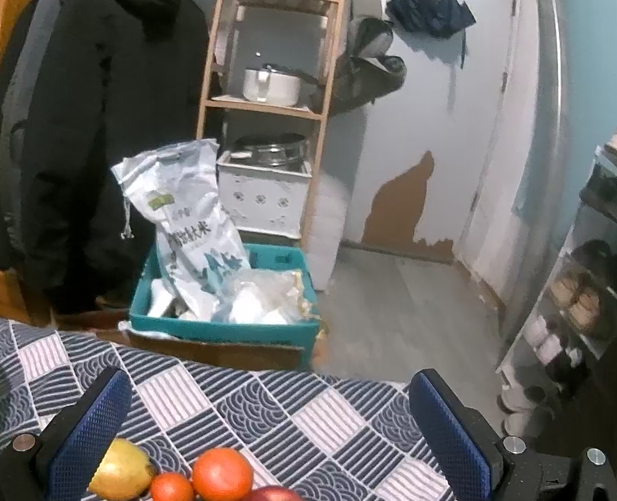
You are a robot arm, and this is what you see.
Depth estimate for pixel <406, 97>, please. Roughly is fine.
The camera is 144 cm from pixel <406, 97>.
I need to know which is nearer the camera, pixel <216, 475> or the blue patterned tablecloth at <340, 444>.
Pixel <216, 475>, by the look of it.
